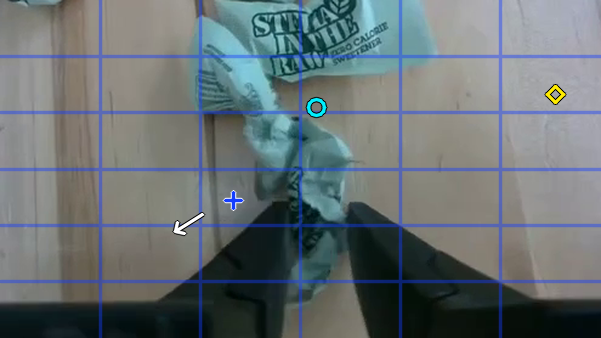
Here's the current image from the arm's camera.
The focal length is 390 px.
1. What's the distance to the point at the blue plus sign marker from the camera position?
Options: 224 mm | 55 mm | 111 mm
111 mm
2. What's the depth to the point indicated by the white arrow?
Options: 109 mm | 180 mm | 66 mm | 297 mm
109 mm
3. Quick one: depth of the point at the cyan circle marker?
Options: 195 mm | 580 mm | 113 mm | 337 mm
113 mm
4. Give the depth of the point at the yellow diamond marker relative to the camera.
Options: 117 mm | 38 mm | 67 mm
117 mm
